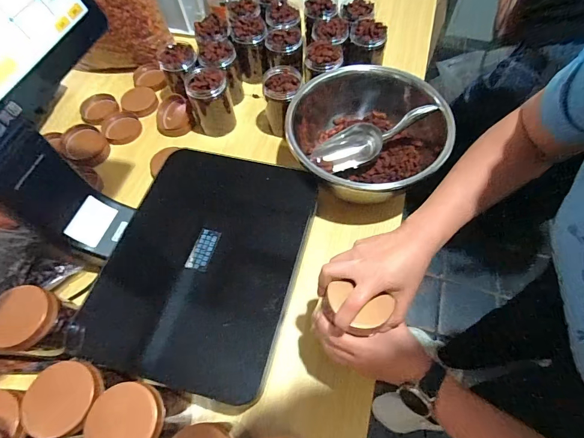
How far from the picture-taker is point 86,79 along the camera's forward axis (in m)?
0.861

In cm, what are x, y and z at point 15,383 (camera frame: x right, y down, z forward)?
(-41.3, 24.5, 53.0)

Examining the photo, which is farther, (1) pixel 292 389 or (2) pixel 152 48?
(2) pixel 152 48

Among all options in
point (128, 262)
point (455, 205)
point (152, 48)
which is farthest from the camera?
point (152, 48)

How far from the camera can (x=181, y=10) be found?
0.881m

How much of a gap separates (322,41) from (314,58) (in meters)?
0.062

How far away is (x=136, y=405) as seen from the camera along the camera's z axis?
40.5 centimetres

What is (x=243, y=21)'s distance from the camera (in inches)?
29.31

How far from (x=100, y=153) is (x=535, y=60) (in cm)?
91.4

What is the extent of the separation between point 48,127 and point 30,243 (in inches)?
18.60

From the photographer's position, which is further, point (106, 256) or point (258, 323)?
point (258, 323)

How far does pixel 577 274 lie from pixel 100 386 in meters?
0.522

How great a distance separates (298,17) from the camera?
2.478 ft

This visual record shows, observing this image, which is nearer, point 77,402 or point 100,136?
point 77,402

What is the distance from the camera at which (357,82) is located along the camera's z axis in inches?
26.63

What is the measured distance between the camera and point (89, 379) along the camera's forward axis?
1.397 feet

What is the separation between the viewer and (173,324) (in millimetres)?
700

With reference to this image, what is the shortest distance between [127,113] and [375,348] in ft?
2.326

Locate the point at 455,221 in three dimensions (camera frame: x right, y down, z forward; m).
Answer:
(0.193, 0.003, 0.399)

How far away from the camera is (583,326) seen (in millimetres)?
293

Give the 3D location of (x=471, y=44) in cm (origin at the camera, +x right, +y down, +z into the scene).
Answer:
(108.9, -105.7, 202.4)

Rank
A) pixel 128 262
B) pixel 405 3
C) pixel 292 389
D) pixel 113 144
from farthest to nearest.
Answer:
pixel 405 3
pixel 113 144
pixel 128 262
pixel 292 389

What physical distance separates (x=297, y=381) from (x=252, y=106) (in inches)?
23.37
